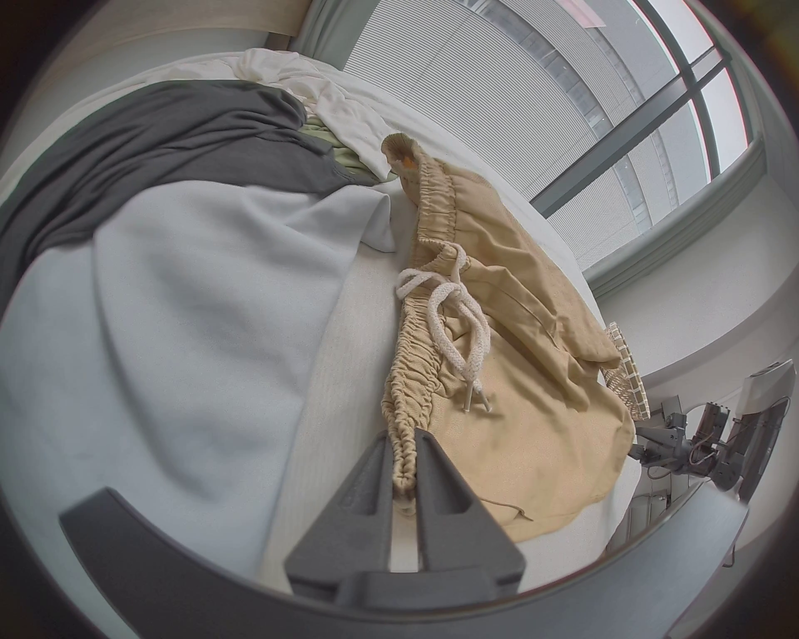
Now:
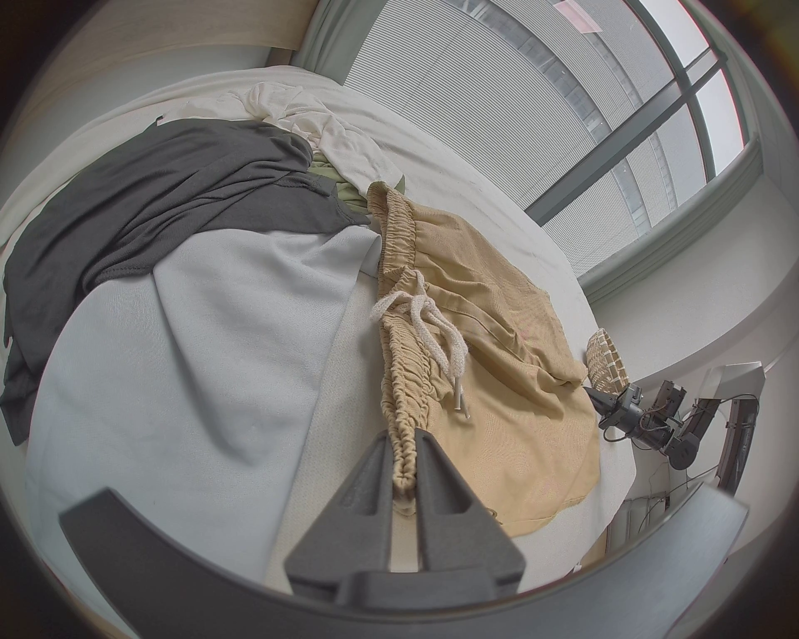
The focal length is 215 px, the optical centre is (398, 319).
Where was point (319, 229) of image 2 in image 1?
[310, 188]
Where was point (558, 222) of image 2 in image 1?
[560, 216]
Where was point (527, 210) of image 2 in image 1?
[531, 202]
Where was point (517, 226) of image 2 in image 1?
[525, 214]
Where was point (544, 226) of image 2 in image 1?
[547, 219]
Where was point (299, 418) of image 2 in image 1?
[275, 438]
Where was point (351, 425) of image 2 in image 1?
[350, 444]
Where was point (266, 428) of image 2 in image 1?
[226, 454]
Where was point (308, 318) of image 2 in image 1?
[290, 296]
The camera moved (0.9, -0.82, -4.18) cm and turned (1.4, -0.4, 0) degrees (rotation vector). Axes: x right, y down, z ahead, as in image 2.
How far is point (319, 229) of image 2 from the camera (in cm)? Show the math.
In image 1: (310, 188)
Lens distortion: too large to triangulate
Depth by eye ≈ 16.6 cm
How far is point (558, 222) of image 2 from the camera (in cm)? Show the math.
In image 1: (560, 216)
Lens distortion: too large to triangulate
Depth by eye ≈ 112.5 cm
